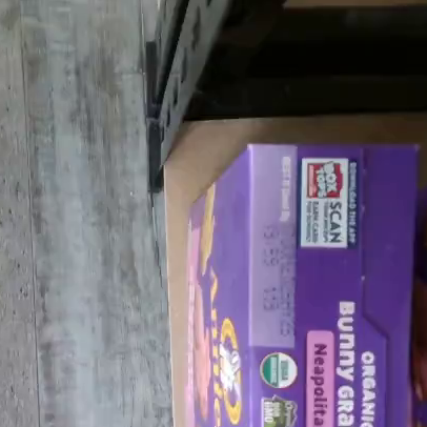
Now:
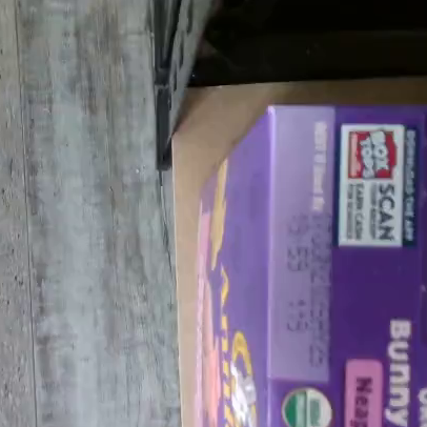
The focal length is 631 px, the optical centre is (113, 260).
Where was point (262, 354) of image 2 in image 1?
[245, 330]
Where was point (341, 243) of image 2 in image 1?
[302, 245]
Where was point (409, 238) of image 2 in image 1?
[352, 241]
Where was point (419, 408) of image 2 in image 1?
[361, 366]
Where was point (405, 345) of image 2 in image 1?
[350, 320]
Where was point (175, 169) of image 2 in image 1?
[167, 193]
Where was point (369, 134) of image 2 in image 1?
[322, 165]
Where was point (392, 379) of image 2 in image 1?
[341, 345]
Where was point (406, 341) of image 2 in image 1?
[351, 317]
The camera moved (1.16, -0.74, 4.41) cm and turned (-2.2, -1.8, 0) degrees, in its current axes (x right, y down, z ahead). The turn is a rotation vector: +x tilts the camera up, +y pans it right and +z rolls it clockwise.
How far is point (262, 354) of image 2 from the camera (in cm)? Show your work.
Same point in image 1: (245, 330)
Lens distortion: small
Corrected for the turn = (245, 330) rotated by (2.2, 1.8, 0) degrees = (265, 306)
Shift in y = 306 - 354 = -48 px
Pixels from centre = 306 - 260 = 46 px
Depth = (focal length * move down - pixels from centre * move ahead) / shift = (631 * (-0.74) - 46 * 4.41) / (-48) = (-466.94 - 202.86) / (-48) = -669.8 / (-48) = 14.0 cm
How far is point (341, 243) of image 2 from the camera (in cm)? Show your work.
Same point in image 1: (302, 245)
Lens distortion: small
Corrected for the turn = (302, 245) rotated by (2.2, 1.8, 0) degrees = (324, 220)
Shift in y = 220 - 243 = -23 px
Pixels from centre = 220 - 260 = -40 px
Depth = (focal length * move down - pixels from centre * move ahead) / shift = (631 * (-0.74) - (-40) * 4.41) / (-23) = (-466.94 - (-176.4)) / (-23) = -290.54 / (-23) = 12.6 cm
